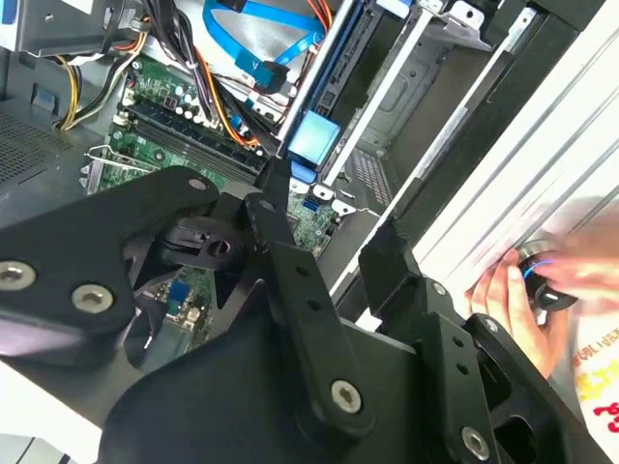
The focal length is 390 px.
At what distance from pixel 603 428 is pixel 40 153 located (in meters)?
0.781

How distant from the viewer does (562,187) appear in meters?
0.396

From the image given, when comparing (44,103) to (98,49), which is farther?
(44,103)

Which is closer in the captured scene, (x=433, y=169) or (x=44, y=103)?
(x=433, y=169)

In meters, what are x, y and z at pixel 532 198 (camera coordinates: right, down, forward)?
(0.238, -0.034, 0.403)

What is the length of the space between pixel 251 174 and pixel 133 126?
4.71 inches

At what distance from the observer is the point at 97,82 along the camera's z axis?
0.357 m

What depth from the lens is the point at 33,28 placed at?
0.696 feet

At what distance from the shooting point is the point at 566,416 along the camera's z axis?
8.8cm

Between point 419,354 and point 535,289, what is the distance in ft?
1.246

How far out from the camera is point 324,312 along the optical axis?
7.8cm

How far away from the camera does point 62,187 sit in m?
0.349

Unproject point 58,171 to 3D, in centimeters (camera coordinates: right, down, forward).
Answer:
(-21.5, -5.1, 32.8)

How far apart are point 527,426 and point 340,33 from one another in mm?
196

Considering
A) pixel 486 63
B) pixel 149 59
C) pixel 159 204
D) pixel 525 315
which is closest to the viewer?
pixel 159 204

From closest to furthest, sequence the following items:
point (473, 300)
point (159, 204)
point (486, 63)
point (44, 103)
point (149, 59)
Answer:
point (159, 204)
point (486, 63)
point (149, 59)
point (44, 103)
point (473, 300)

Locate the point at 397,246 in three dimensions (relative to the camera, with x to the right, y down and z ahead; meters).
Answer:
(0.032, 0.006, 0.137)

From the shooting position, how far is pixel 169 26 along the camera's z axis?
26.2 centimetres

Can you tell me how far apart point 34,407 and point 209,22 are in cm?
19.2

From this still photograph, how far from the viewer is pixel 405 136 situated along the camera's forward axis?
1.133 ft

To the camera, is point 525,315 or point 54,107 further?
point 525,315

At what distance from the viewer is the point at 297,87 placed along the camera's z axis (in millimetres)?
286

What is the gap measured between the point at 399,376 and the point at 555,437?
38mm
